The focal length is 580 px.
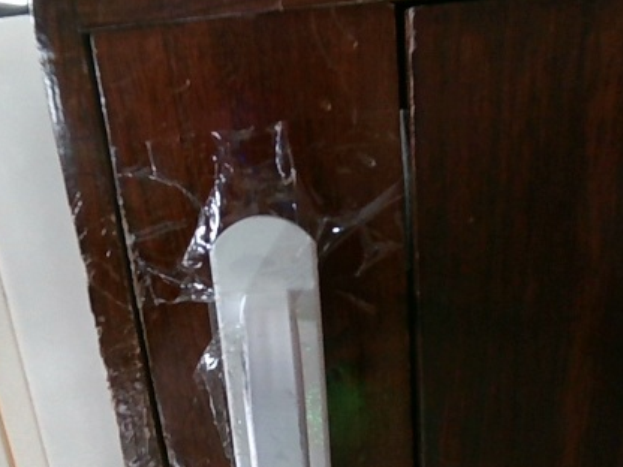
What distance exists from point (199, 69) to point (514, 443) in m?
0.15

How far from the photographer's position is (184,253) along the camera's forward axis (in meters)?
0.17

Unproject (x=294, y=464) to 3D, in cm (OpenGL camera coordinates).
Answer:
(-0.5, -6.0, -14.7)

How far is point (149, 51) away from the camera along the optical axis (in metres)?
0.15

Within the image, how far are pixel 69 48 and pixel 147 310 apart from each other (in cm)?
7.5

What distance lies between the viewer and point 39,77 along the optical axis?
159 mm

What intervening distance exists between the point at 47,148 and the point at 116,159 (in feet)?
0.08

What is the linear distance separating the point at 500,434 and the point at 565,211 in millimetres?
73

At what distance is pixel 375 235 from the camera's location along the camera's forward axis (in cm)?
16.6

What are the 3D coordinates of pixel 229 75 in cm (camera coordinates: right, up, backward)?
(-2.2, 4.1, -15.4)

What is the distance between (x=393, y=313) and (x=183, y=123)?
0.265ft

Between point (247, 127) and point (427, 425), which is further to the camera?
point (427, 425)

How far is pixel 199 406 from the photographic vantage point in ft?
0.59

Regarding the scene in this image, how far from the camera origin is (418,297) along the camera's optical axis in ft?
0.56

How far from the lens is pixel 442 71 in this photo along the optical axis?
15.5 centimetres

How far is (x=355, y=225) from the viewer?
165 millimetres

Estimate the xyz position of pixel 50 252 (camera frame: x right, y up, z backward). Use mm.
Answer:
(-79, -6, -171)

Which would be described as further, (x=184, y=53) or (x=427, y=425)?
(x=427, y=425)

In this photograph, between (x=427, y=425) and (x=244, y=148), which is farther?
(x=427, y=425)

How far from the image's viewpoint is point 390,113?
0.16m

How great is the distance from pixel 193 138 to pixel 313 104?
0.110 ft
